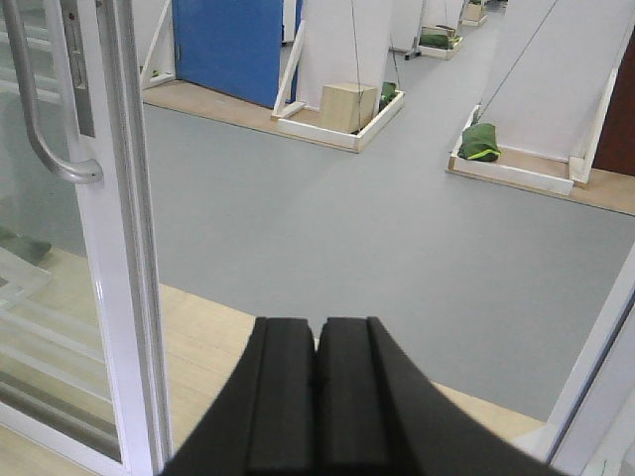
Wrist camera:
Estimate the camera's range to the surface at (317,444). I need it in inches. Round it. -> In camera coordinates, the surface at (317,444) has a depth of 3 inches.
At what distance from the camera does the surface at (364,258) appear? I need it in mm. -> From where the picture was taken, the surface at (364,258) is about 1900 millimeters away.
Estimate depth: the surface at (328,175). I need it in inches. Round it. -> The range from the camera to the surface at (328,175) is 98 inches.
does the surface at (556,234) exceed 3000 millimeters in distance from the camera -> no
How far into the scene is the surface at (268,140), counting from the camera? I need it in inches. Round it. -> The depth of the surface at (268,140) is 111 inches.
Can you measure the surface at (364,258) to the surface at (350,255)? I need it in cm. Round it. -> Going straight from the surface at (364,258) to the surface at (350,255) covers 6 centimeters.
